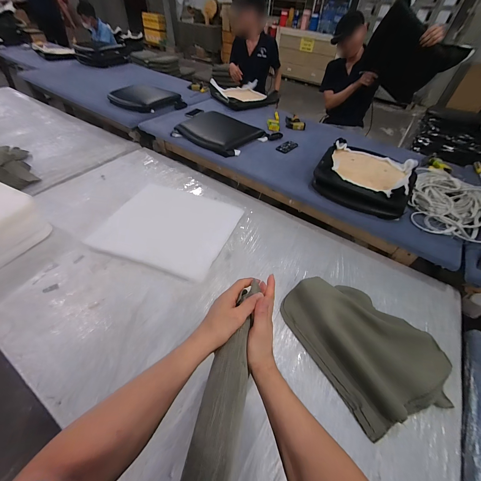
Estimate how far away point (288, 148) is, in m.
1.509
